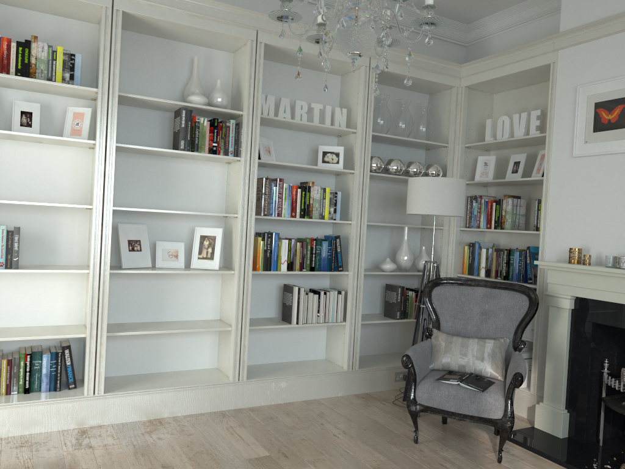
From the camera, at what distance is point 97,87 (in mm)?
3594

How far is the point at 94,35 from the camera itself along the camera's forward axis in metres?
3.68

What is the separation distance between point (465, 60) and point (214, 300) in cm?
335

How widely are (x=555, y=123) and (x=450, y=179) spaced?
2.88 feet

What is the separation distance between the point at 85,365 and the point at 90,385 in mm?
130

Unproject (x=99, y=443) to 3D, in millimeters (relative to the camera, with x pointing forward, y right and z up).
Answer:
(3180, -1253, -1225)

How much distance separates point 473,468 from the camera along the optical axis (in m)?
3.12

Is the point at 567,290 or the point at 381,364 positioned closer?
the point at 567,290

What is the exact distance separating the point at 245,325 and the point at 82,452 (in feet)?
4.30

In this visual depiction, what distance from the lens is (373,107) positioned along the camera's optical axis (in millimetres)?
4665

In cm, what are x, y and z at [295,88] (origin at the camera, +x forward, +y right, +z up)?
(443, -14, 119)

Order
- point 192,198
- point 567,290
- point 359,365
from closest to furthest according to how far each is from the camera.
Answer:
1. point 567,290
2. point 192,198
3. point 359,365

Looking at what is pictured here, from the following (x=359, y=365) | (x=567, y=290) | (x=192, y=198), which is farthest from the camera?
(x=359, y=365)

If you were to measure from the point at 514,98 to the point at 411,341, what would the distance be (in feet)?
7.82

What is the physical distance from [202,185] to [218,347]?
4.12 ft

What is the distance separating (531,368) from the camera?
415 centimetres

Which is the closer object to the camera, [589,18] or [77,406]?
[77,406]

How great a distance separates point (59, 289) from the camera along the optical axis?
3.65 m

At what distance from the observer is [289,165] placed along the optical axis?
4096 mm

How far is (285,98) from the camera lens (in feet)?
13.6

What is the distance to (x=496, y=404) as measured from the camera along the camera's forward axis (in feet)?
10.5

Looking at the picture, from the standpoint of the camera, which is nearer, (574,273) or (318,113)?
(574,273)

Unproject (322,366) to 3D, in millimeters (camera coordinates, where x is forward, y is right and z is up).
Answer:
(4429, 82, -1076)
